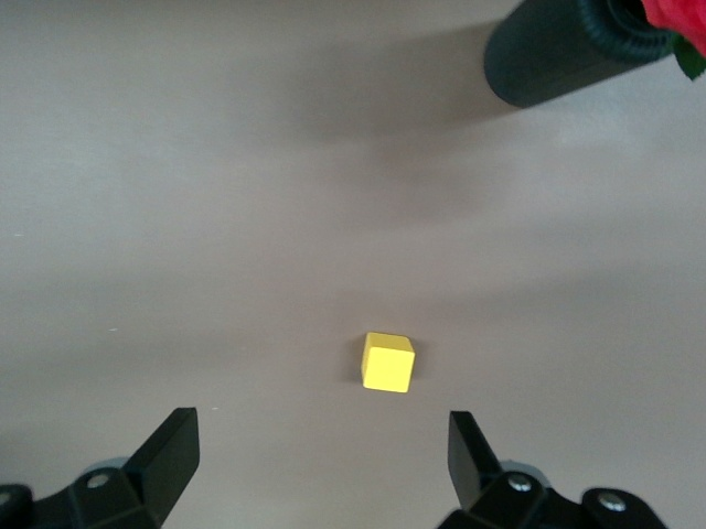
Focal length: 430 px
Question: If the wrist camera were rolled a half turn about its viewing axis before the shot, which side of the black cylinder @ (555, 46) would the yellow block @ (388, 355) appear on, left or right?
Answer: right

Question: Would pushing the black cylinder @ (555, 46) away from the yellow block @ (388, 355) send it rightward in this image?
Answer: yes

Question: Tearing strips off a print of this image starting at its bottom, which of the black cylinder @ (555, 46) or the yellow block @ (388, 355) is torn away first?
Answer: the yellow block

